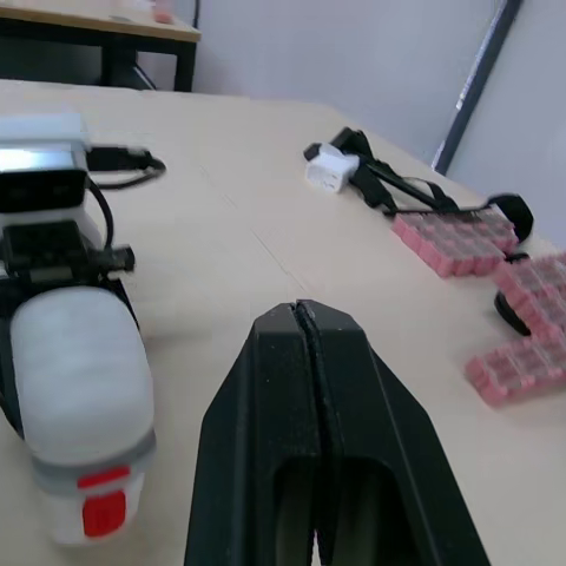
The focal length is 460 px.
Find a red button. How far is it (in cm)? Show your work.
Position in the image: (105, 515)
Edge pixels: (82, 521), (125, 509)
Apparent size = sqrt((125 - 82)^2 + (521 - 509)^2) = 45 px
True size ≈ 1.6 cm
Distance = focal length * true size / apparent size = 460 * 1.6 / 45 = 16.4 cm
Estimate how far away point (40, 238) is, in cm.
22.0
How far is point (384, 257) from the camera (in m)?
0.484
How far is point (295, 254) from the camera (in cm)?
44.6
